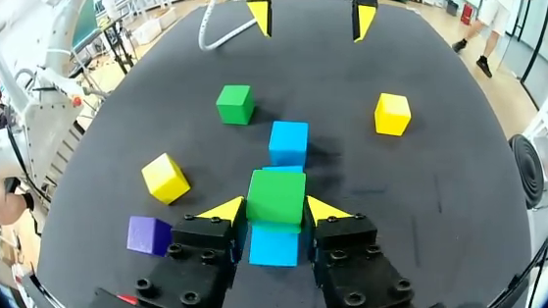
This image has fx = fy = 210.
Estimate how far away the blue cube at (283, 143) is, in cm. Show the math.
Physical size ≈ 2.9 cm
Edges: (270, 142), (306, 145)
Size in the image = √((306 - 270)² + (145 - 142)²) = 36 px
Distance = focal length · physical size / size in the image = 210 · 2.9 / 36 = 16.9 cm
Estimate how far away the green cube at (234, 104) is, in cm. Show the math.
Physical size ≈ 4.1 cm
Edges: (234, 85), (234, 124)
Size in the image = 124 - 85 = 39 px
Distance = focal length · physical size / size in the image = 210 · 4.1 / 39 = 22.1 cm
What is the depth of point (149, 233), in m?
0.117
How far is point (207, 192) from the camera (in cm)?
17.1
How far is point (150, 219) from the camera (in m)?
0.125
